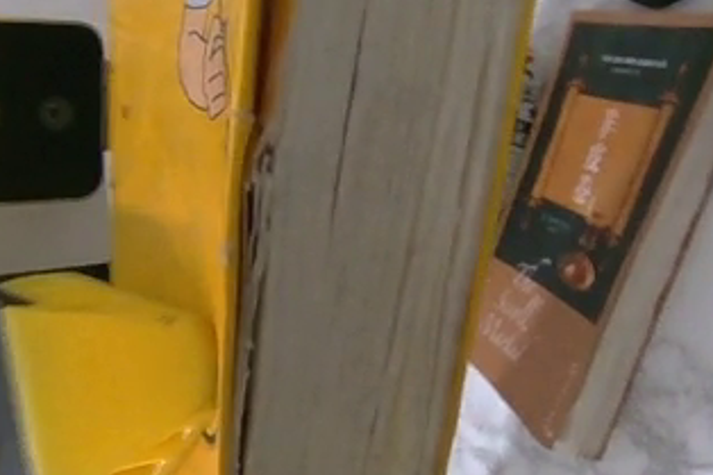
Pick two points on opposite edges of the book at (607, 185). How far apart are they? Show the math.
Physical size ≈ 20.9 cm
Endpoints: (515, 410), (679, 13)
Apparent size = √((679 - 515)² + (410 - 13)²) = 430 px
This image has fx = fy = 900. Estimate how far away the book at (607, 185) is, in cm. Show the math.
Depth = focal length · physical size / apparent size = 900 · 20.9 / 430 = 43.7 cm
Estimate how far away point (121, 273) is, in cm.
17.9
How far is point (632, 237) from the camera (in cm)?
41.1
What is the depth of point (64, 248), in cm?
22.3
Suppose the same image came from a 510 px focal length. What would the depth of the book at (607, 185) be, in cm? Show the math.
Depth = focal length · physical size / apparent size = 510 · 20.9 / 430 = 24.8 cm
